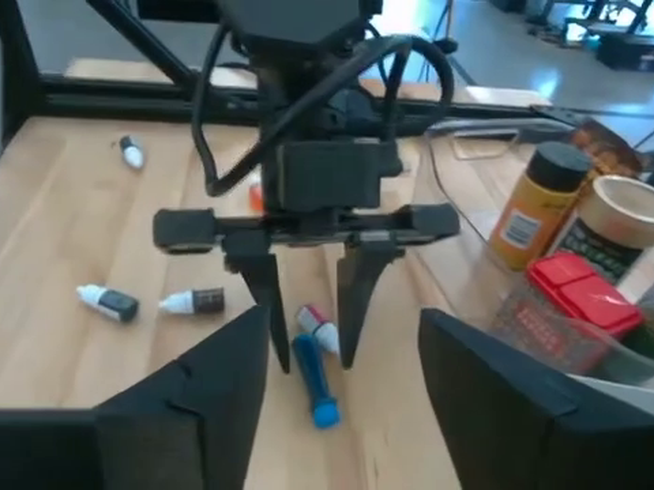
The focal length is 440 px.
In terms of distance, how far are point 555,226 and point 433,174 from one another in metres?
0.179

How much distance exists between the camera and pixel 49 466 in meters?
0.034

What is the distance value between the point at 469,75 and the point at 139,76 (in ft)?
10.067

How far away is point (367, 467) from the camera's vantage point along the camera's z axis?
0.272 meters

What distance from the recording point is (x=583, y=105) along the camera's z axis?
3.061 metres

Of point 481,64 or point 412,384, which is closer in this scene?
point 412,384

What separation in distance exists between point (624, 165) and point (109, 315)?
424 mm

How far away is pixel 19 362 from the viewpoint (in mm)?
290

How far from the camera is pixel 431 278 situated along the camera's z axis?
403 millimetres

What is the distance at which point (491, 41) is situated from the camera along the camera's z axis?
388.2cm

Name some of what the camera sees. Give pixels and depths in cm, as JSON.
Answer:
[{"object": "blue bottle", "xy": [318, 374], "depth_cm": 29.8}]

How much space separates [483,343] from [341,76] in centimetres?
15.2

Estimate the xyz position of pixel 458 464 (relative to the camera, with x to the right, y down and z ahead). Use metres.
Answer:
(0.025, 0.042, 0.084)

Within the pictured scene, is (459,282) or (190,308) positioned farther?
(459,282)

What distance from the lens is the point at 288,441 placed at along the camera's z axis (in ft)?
0.910

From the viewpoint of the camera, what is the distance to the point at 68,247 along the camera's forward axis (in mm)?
373

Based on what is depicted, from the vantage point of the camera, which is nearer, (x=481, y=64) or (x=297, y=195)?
(x=297, y=195)

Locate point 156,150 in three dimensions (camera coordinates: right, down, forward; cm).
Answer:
(-19.6, -10.8, 49.9)
